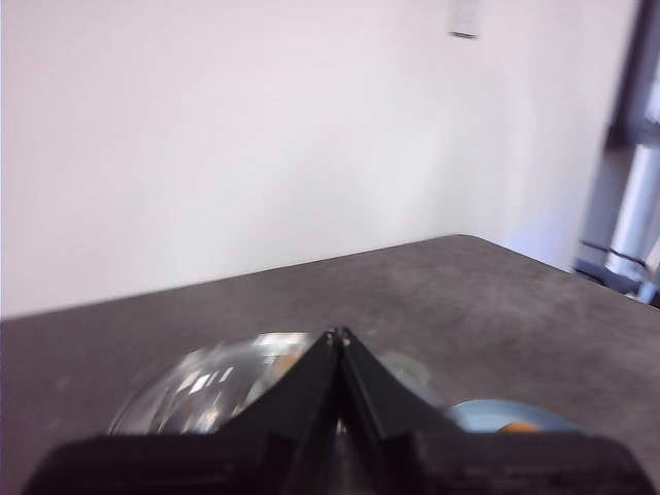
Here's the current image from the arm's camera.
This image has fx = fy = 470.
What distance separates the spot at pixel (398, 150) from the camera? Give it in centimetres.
Around 100.5 centimetres.
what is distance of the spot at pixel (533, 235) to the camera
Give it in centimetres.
146.6 centimetres, roughly.
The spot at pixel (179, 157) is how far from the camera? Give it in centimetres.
About 74.2 centimetres.
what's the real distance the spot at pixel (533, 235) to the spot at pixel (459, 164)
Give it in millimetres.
Looks like 482 millimetres.
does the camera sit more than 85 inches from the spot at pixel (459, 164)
No.
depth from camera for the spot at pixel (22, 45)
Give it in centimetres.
The camera is 58.5 centimetres from the spot at pixel (22, 45).
